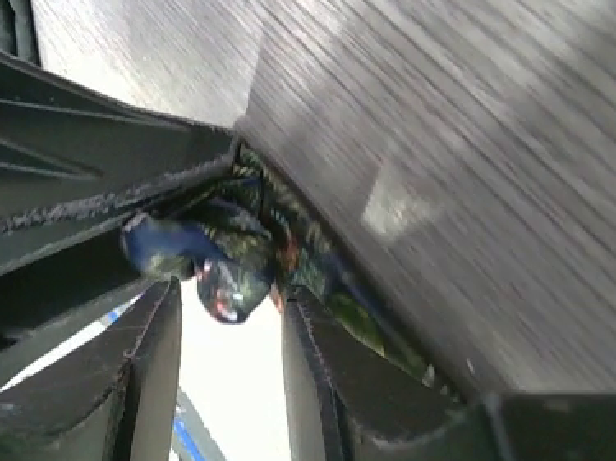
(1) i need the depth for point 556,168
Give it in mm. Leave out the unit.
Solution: 94
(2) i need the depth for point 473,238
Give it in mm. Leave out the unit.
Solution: 114
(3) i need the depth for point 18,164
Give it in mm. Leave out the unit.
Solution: 146
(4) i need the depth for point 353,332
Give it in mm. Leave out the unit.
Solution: 153
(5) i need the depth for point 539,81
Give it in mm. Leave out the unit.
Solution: 90
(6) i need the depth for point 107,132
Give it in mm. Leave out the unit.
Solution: 157
